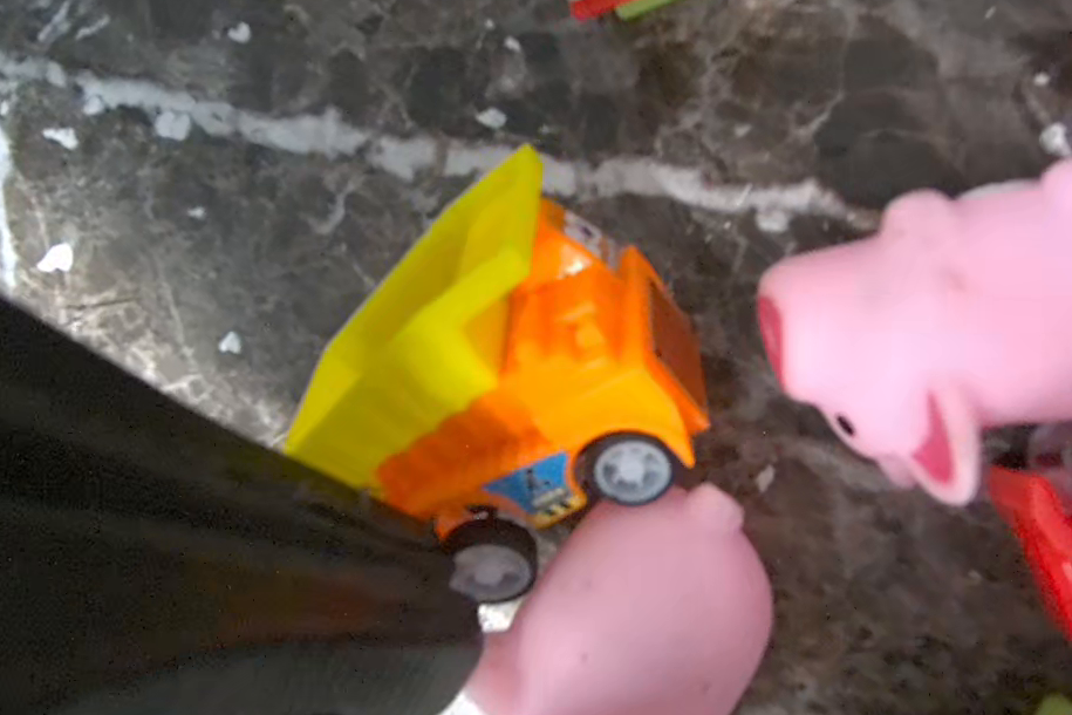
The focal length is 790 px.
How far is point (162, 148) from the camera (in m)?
0.150
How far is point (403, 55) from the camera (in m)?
0.137
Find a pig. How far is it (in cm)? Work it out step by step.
Position in the image: (620, 648)
Edges: (529, 595), (738, 702)
Size in the image = √((738 − 529)² + (702 − 595)²) = 235 px
Actual size ≈ 2.9 cm
Depth = focal length × actual size / size in the image = 790 × 2.9 / 235 = 9.7 cm
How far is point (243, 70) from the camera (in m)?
0.146
